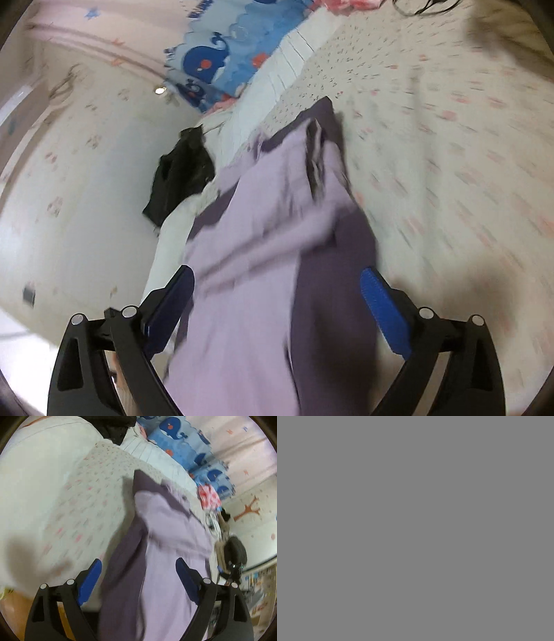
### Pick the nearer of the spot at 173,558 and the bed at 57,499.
bed at 57,499

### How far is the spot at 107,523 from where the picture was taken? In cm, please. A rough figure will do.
26

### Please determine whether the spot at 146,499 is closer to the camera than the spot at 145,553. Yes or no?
no

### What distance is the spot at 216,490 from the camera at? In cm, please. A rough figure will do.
118

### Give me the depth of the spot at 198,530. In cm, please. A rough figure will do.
42

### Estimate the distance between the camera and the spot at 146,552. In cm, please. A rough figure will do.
26

